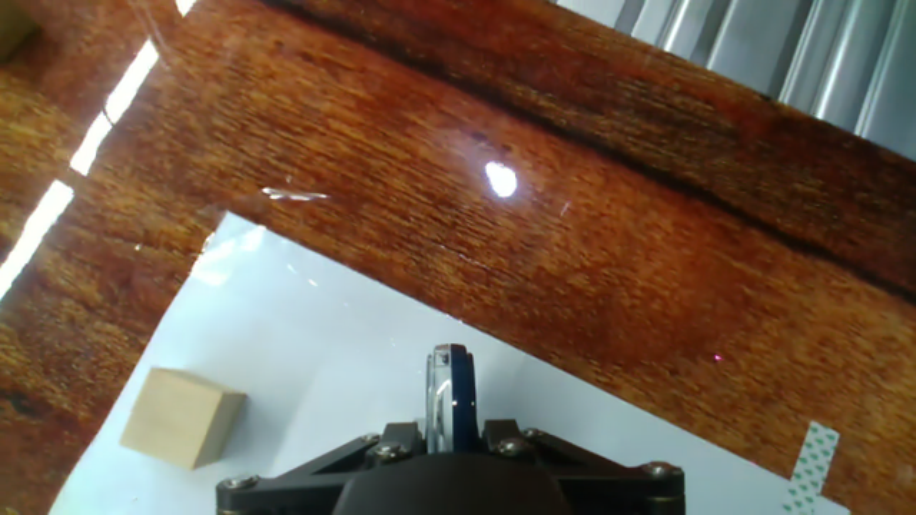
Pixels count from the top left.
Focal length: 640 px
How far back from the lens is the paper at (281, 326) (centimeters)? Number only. 28.1
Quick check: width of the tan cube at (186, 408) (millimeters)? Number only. 37
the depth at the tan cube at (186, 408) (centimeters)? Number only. 24.4
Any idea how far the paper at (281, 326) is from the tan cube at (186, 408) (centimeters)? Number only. 5.2
